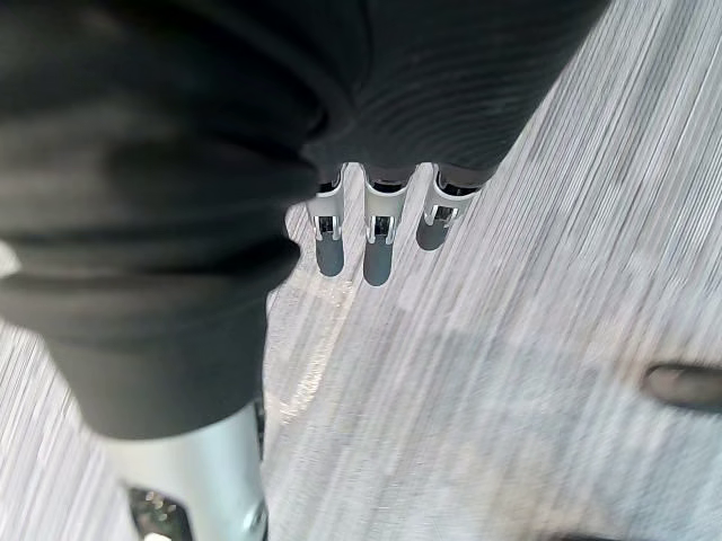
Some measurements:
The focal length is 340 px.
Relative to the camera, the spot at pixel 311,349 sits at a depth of 0.68 m.
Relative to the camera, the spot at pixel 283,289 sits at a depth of 0.74 m.
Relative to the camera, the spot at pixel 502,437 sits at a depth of 0.50 m.
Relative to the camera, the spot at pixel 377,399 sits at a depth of 0.60 m.
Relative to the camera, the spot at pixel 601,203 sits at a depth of 0.49 m.
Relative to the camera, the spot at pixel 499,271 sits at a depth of 0.54 m.
